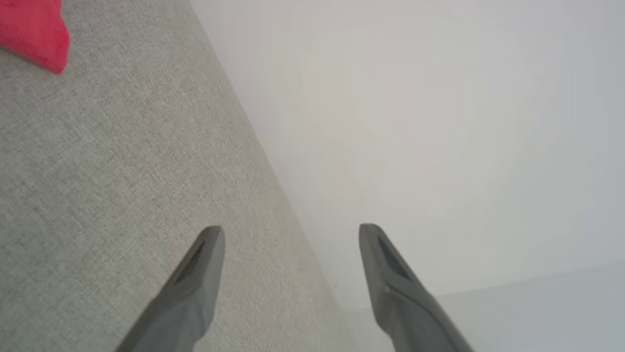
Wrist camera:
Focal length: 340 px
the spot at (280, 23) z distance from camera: 19 inches
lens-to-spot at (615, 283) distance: 27 inches
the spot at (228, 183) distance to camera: 12 inches
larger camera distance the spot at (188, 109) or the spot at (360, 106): The spot at (360, 106)
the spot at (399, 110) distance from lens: 22 inches
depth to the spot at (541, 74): 20 inches
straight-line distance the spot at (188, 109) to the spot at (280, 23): 11 inches
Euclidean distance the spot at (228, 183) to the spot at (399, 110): 14 inches
